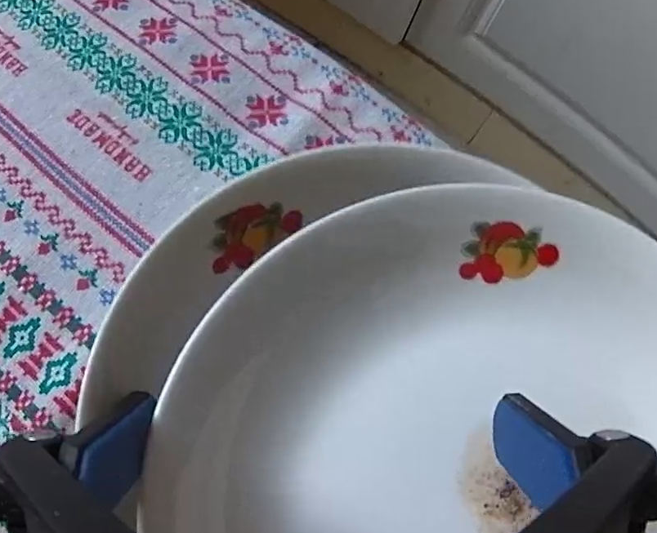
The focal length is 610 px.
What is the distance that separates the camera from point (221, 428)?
144 mm

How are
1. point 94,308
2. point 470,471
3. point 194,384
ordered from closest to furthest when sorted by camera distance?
point 194,384 → point 470,471 → point 94,308

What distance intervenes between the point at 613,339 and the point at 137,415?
0.448 ft

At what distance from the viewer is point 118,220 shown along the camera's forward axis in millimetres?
194

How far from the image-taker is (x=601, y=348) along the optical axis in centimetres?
17.2

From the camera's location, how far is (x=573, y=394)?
0.169 metres

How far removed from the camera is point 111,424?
0.381 feet

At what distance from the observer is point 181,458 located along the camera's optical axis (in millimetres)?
135

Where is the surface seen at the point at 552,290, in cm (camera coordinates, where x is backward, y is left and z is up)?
(-17.3, -6.7, -0.7)

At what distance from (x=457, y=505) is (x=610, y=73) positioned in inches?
26.08

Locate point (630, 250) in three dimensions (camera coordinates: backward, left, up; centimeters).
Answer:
(-16.8, -9.1, 0.4)

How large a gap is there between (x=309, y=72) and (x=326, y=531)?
166mm

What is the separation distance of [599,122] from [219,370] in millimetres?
731

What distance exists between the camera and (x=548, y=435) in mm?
119

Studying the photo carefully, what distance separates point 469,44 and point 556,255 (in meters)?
0.670

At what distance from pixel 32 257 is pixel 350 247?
107mm

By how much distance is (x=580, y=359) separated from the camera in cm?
17.2

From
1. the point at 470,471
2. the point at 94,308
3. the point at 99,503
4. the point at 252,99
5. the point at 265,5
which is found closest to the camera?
the point at 99,503

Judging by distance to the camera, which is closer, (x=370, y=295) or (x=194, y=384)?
(x=194, y=384)

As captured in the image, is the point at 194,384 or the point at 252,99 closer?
the point at 194,384

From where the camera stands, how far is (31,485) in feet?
0.253

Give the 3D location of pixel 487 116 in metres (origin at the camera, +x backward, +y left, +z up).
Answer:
(-0.836, -0.228, 0.215)

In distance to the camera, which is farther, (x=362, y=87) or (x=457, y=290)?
(x=362, y=87)
